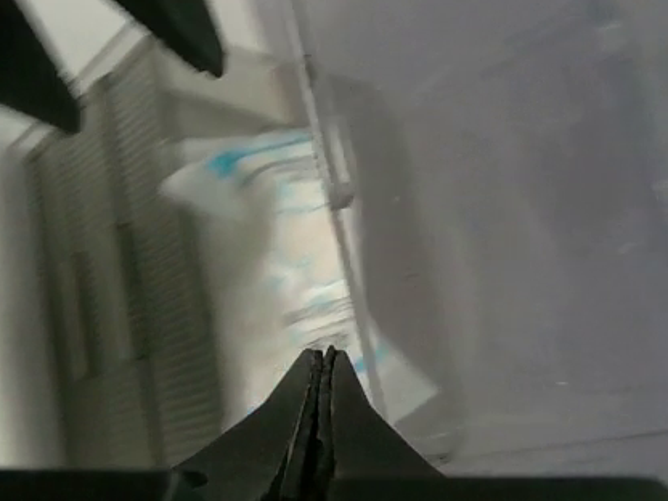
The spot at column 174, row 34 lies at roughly 7 inches from the camera.
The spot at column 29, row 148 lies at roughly 16 inches from the camera.
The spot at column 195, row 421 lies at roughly 12 inches from the camera.
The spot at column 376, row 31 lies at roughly 21 inches from the camera.
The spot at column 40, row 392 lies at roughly 15 inches from the camera.
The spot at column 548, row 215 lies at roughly 14 inches from the camera.
